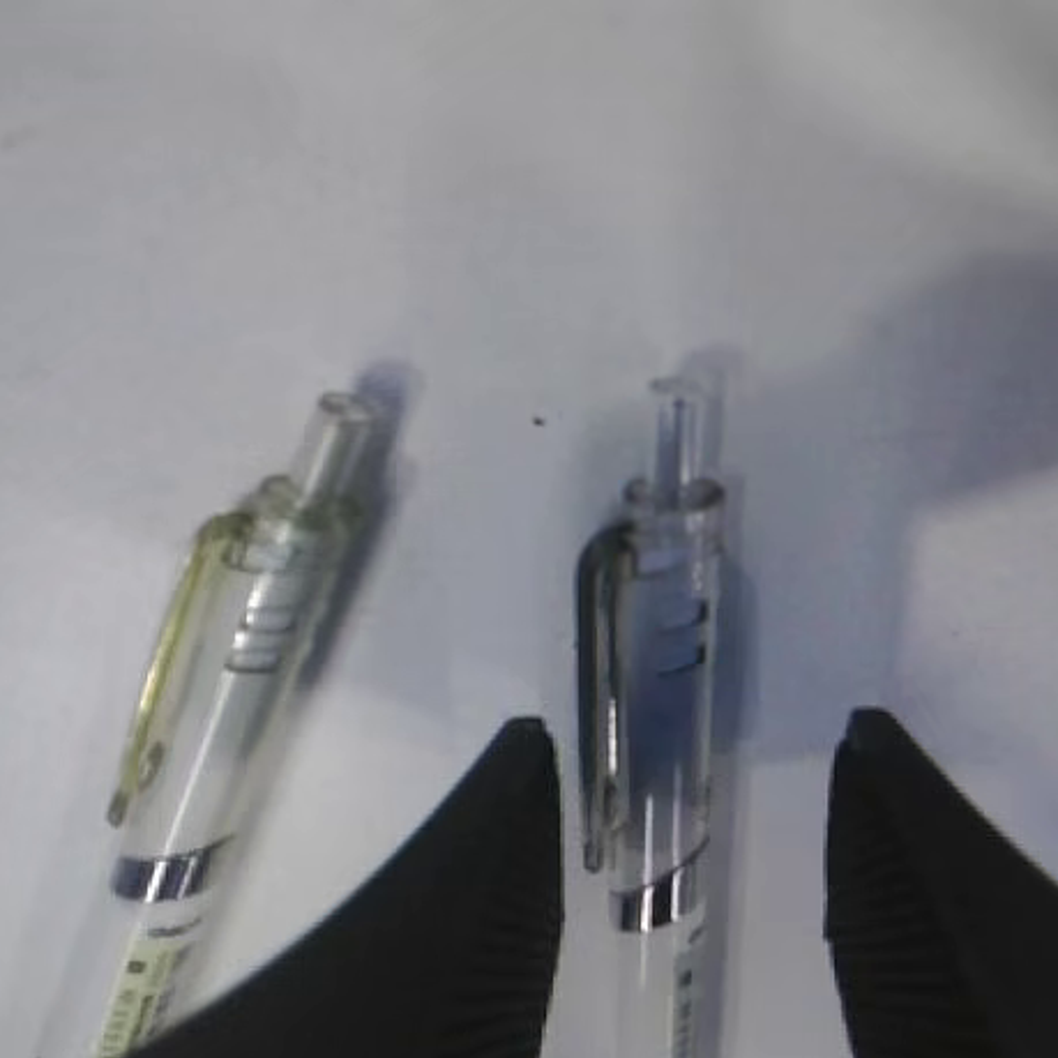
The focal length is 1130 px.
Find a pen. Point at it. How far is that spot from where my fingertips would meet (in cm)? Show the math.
Where the fingertips would meet: pixel (684, 746), depth ≈ 12.1 cm
Pen: pixel (259, 575), depth ≈ 11.9 cm
Ahead = object depth − fingertip depth = 11.9 − 12.1 = -0.2 cm
Right of the fingertips ≈ -4.4 cm
Down from the fingertips ≈ -1.9 cm
Total distance = √(ahead² + right² + down²) = √((-0.2)² + (-4.4)² + (-1.9)²) = 4.8 cm
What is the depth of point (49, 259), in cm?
11.7
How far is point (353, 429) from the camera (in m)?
0.118
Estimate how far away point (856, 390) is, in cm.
12.1
